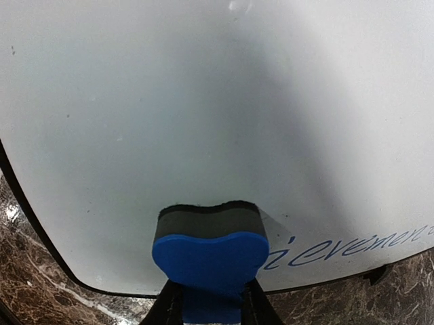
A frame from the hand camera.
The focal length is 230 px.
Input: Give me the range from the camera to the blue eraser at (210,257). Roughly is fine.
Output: 8 cm
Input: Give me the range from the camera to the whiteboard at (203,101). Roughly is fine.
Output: 6 cm
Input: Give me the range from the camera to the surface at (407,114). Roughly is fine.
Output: 7 cm
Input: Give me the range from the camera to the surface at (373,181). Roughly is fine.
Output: 9 cm
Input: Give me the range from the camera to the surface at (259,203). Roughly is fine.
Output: 9 cm
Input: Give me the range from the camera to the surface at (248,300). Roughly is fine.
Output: 8 cm
